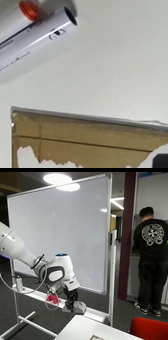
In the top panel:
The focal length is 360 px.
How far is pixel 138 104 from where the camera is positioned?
0.350 meters

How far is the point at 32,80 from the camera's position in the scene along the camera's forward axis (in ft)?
1.160

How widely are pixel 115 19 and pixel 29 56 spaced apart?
0.272 feet

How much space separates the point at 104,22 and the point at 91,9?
0.58 inches

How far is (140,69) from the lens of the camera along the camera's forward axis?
0.335 metres

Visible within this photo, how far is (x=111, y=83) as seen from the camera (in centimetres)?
34.4

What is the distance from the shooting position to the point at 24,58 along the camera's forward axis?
1.133 feet

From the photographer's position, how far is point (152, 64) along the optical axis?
33.1 cm

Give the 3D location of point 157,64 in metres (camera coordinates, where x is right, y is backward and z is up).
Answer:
(0.067, -0.331, 0.019)

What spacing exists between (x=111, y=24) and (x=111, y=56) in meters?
0.029

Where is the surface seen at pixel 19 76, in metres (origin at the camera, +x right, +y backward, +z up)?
(-0.054, -0.353, 0.006)

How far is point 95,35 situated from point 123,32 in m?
0.024

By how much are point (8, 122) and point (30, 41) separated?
0.095 meters

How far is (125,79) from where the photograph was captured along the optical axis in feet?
1.119

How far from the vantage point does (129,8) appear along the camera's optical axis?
0.315 meters

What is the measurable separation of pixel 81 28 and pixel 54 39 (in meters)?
0.026

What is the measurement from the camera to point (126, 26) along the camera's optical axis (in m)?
0.321

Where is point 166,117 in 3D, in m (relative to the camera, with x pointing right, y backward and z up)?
(0.080, -0.352, -0.032)
